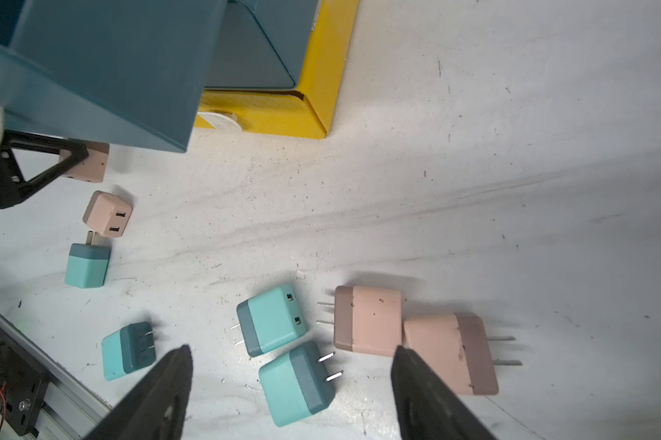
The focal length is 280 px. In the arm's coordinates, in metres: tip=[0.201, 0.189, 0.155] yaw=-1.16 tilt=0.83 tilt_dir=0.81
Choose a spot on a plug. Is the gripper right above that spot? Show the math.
Plug: pixel (128, 347)
Going straight down, the gripper lands at: (358, 327)
Offset right in the picture ≈ -0.224 m
Offset up in the picture ≈ -0.029 m
Picture right, in the arm's axes = (cos(yaw), sin(yaw)) = (cos(-1.16), sin(-1.16)) = (0.399, -0.917)
Picture up, in the arm's axes = (-sin(yaw), cos(yaw)) = (0.917, 0.399)
Move = offset right × picture right + offset up × picture up = -0.224 × (0.399, -0.917) + (-0.029) × (0.917, 0.399) = (-0.116, 0.194) m
Target = tip + move = (0.201, 0.189) + (-0.116, 0.194) = (0.085, 0.383) m
Length of the move = √((-0.116)² + 0.194²) = 0.226 m
Lined up (within 0.02 m)? 0.226 ≥ 0.02, so no
